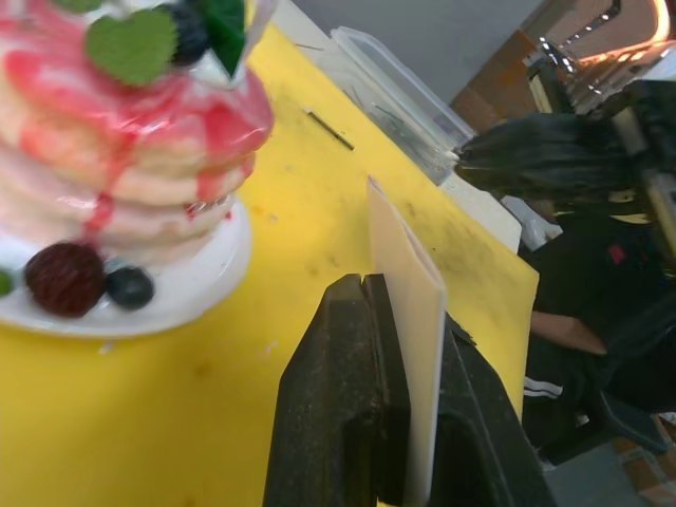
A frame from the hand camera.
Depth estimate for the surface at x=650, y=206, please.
Depth: 6.5in.
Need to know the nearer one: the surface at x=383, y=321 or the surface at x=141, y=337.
The surface at x=383, y=321, it seems.
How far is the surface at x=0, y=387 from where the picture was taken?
Approximately 4.0in.
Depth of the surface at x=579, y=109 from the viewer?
Approximately 7.8in.
